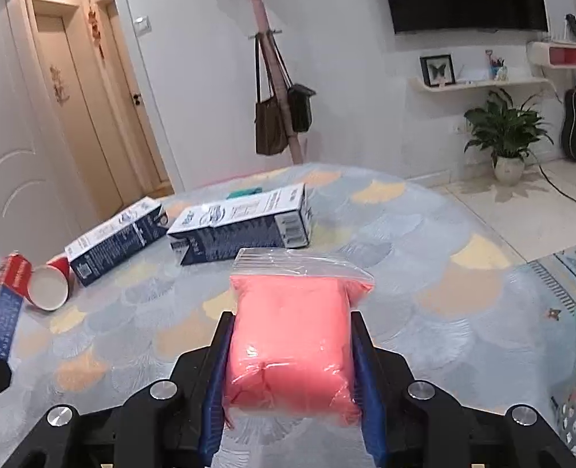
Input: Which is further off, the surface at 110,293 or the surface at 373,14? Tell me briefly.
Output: That would be the surface at 373,14.
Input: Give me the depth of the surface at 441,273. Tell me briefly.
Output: About 0.24 m.
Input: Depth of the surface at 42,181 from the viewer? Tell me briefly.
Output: Roughly 1.75 m from the viewpoint.
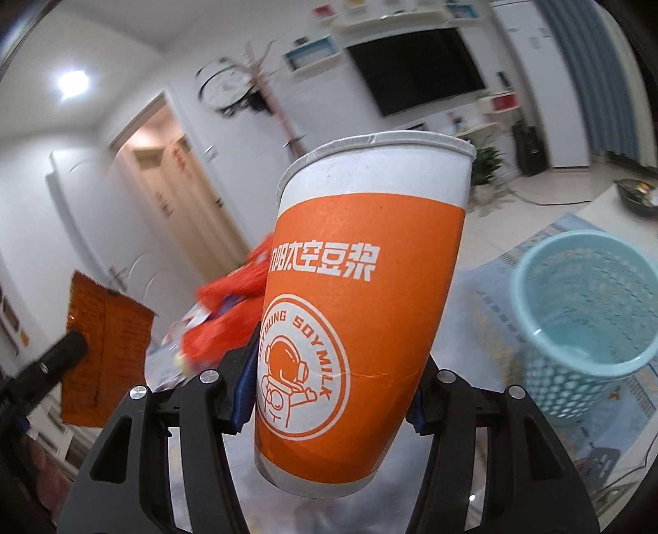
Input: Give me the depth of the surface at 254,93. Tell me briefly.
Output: About 1.34 m.
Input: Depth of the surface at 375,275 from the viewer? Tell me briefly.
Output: Roughly 0.07 m from the viewpoint.
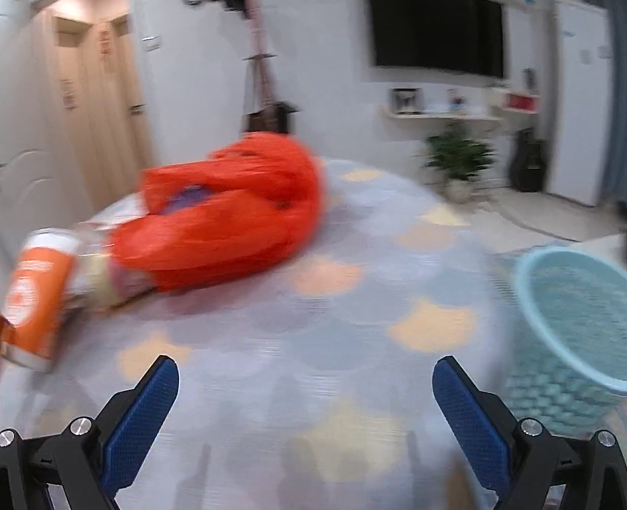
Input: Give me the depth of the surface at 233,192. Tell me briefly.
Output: About 0.24 m.
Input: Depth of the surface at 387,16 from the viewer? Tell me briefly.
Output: Roughly 1.43 m from the viewpoint.
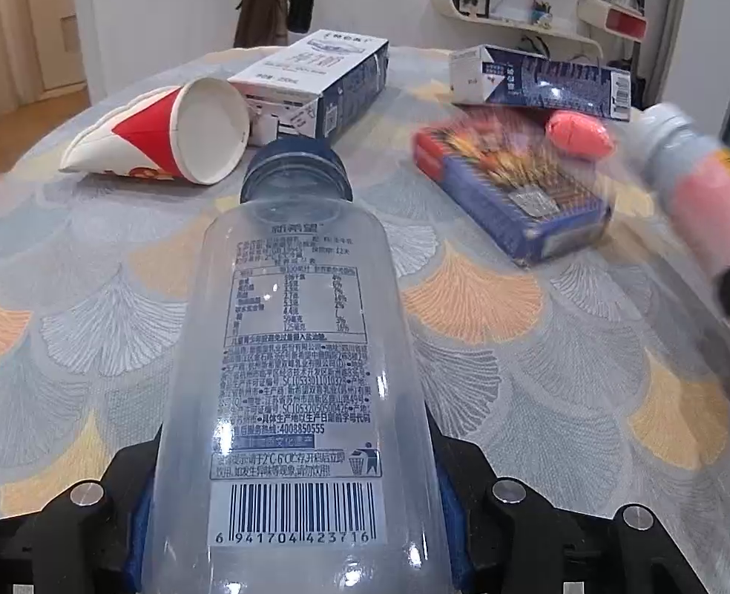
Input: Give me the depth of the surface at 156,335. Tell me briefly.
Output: About 0.15 m.
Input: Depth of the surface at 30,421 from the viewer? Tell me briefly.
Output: Roughly 0.12 m from the viewpoint.
